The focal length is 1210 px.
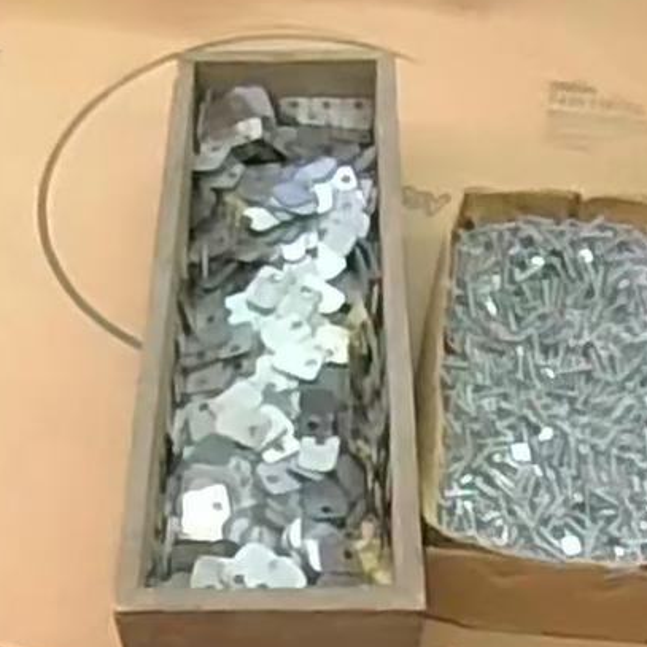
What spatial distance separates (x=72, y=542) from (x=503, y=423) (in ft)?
0.603

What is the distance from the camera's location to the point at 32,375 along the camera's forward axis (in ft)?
1.755

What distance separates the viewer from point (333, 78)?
1.822ft

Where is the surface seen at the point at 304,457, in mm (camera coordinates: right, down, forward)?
(-7, 51, 457)

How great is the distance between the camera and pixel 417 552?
0.393 metres

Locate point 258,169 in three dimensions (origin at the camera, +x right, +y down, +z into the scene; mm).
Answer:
(-30, -70, 552)

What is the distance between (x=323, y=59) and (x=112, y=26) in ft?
0.542

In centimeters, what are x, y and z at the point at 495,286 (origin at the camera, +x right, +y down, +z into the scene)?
(7.1, -1.5, 50.5)

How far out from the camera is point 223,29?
0.659 meters

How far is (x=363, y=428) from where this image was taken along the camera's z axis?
46.3 cm

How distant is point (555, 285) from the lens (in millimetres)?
509

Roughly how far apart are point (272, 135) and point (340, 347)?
12.9 cm

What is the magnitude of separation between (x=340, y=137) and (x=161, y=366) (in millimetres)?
182

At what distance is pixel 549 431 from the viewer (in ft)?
1.544

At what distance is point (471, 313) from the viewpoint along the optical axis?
1.633ft

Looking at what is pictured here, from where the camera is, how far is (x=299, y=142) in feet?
1.862

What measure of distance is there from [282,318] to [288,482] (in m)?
0.079

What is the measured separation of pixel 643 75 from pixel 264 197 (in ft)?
0.735
